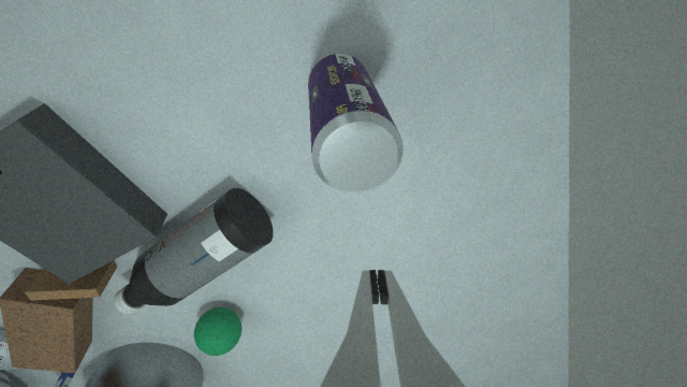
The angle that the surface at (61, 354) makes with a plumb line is 90°.
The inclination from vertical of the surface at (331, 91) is 0°.
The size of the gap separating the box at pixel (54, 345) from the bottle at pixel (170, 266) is 3.9 cm.
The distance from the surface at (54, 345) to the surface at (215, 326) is 18.0 cm.
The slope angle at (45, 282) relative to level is 90°.
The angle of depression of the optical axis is 55°.
